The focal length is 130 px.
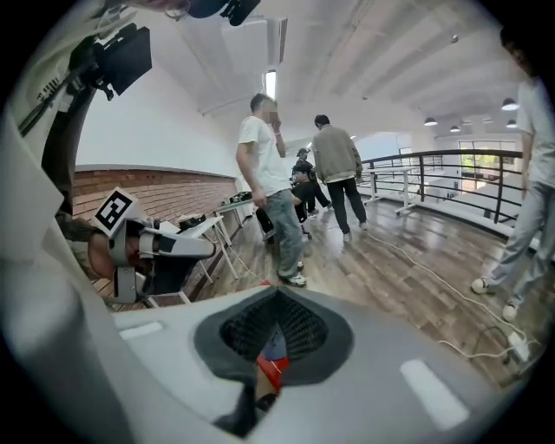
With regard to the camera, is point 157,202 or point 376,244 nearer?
point 157,202

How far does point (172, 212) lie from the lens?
1254mm

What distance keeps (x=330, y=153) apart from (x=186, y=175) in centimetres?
203.6

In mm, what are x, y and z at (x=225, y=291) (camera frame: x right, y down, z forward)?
(-576, 787, 1287)

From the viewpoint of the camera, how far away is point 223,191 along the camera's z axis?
9.713 feet

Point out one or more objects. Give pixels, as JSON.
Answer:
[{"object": "cloth", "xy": [274, 344]}]

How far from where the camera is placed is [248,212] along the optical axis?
14.340ft

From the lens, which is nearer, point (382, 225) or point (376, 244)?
point (376, 244)

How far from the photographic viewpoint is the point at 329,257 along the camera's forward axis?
4.634 feet

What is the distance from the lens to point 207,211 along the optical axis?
2.09m

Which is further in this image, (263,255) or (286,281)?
(263,255)

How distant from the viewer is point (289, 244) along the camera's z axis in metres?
1.02

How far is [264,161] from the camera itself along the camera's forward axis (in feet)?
2.81

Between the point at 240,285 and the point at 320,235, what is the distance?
1.36m

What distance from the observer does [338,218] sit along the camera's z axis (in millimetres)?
1623

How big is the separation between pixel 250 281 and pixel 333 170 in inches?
64.38

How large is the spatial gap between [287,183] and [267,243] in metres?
1.47

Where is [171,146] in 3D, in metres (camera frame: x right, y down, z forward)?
(-1.375, -0.948, 1.276)
